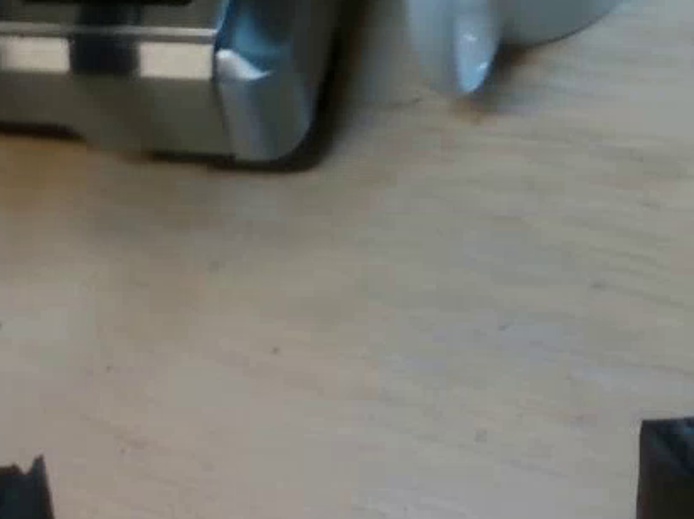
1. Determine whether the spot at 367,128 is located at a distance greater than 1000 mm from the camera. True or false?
False
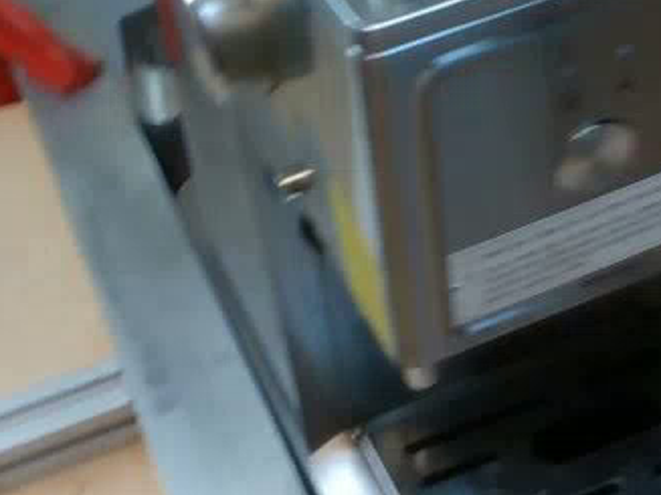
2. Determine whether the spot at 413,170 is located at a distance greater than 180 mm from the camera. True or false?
True
